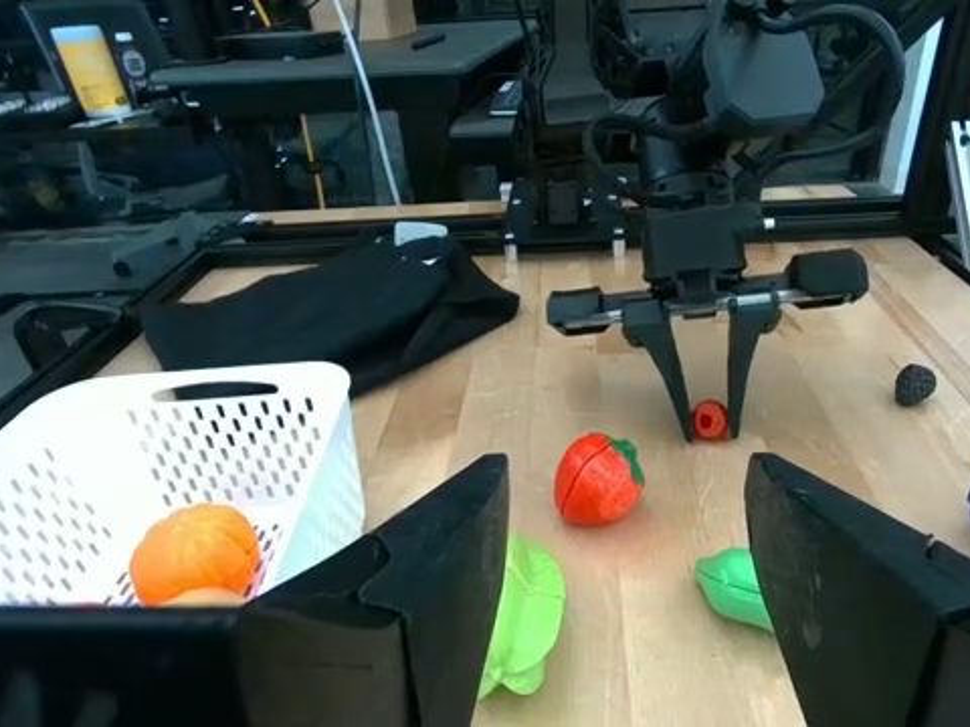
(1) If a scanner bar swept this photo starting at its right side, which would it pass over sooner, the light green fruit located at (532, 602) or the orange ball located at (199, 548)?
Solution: the light green fruit
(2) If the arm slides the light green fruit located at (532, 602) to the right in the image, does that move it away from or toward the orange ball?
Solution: away from
